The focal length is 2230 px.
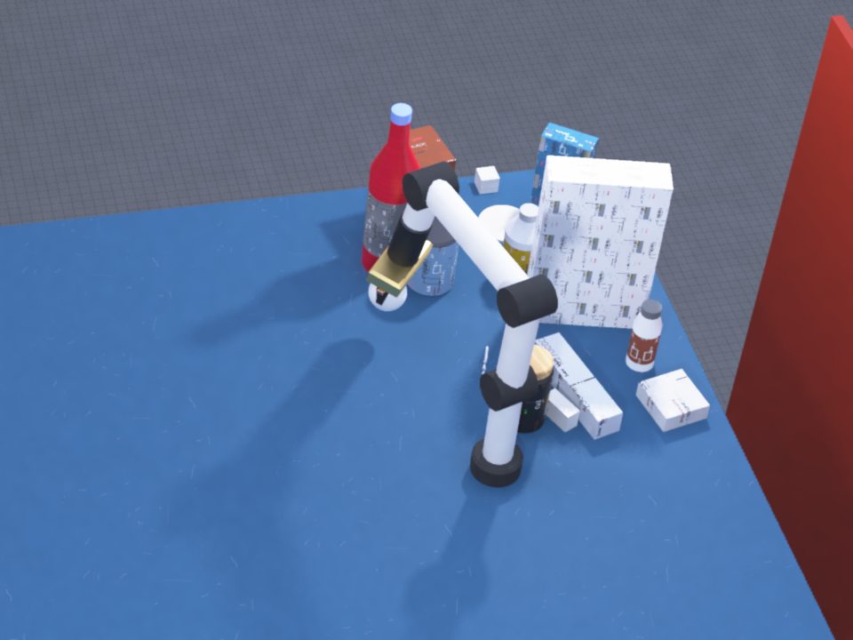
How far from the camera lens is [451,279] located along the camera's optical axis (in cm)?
341.1

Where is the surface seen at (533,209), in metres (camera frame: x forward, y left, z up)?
(3.376, -0.162, 0.167)

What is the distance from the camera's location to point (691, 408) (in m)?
3.25

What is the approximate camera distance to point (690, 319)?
4.73 m

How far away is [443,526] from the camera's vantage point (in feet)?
10.12

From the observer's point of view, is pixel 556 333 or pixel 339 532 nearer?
pixel 339 532

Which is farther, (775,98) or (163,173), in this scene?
(775,98)

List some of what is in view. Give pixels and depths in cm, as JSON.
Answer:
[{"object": "bottle", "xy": [387, 187], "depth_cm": 331.0}]

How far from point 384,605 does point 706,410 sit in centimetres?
60.3

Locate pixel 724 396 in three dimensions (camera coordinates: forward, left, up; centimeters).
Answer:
(457.3, -61.1, -15.6)

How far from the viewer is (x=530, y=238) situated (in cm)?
337.9

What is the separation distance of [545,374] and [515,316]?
0.852 ft

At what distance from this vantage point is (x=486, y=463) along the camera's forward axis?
313.0cm

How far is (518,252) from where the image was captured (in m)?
3.39

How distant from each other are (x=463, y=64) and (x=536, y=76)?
17.5 centimetres

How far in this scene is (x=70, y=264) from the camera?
339.4cm

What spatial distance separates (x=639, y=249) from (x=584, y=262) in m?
0.08

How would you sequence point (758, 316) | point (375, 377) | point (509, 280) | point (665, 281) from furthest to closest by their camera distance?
1. point (665, 281)
2. point (758, 316)
3. point (375, 377)
4. point (509, 280)
